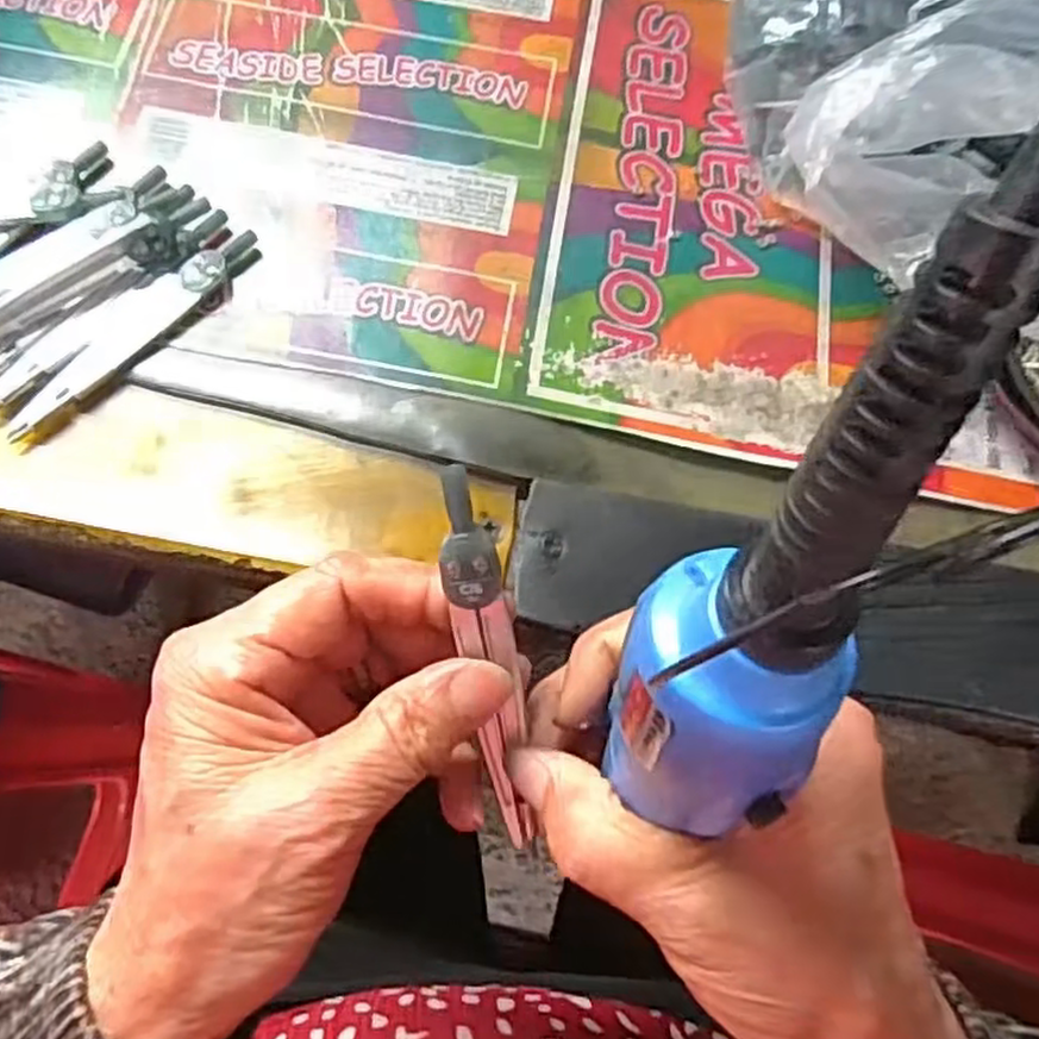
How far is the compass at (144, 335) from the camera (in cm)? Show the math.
Edges: (5, 429), (255, 234)
True size ≈ 11.3 cm
Size in pixels = √((255 − 5)² + (429 − 234)²) = 317 px
Focal length ≈ 840 px
Depth = focal length × true size / size in pixels = 840 × 11.3 / 317 = 29.9 cm
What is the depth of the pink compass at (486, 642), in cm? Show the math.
Edges: (445, 465), (532, 842)
True size ≈ 9.6 cm
Size in pixels = √((532 − 445)² + (842 − 465)²) = 387 px
Depth = focal length × true size / size in pixels = 840 × 9.6 / 387 = 20.8 cm
